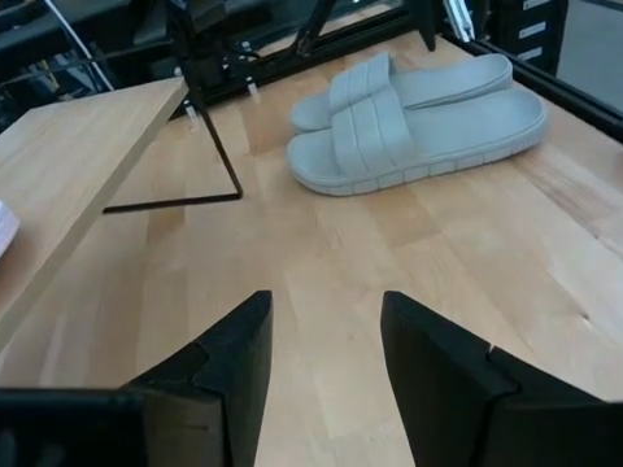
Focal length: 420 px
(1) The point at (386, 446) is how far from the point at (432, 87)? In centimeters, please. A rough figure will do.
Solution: It comes to 39 centimeters.
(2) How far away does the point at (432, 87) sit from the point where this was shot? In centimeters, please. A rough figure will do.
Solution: Roughly 49 centimeters from the viewpoint.
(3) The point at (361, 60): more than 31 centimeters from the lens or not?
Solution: yes
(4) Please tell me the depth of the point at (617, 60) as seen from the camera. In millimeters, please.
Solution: Its depth is about 1944 millimeters.
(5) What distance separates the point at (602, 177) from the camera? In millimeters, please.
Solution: Estimated at 373 millimeters.
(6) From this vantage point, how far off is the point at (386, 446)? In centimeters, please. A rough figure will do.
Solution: Looks like 25 centimeters.
